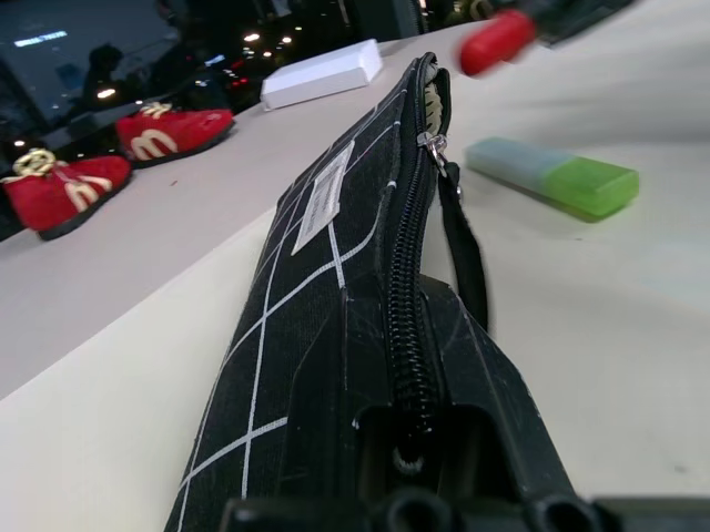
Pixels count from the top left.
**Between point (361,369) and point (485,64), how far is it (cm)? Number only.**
14.5

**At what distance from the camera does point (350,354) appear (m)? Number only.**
0.065

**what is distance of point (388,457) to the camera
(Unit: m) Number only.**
0.062

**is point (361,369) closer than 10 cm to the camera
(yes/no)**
yes

